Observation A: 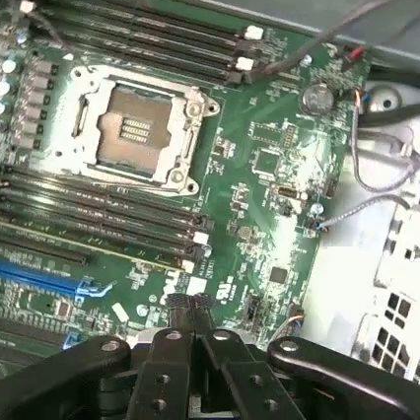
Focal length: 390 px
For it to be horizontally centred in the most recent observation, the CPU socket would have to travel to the right.
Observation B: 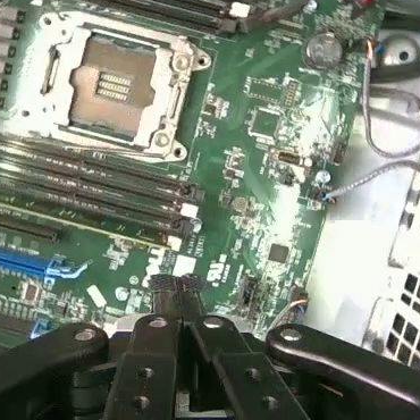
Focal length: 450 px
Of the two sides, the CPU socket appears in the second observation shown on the left.
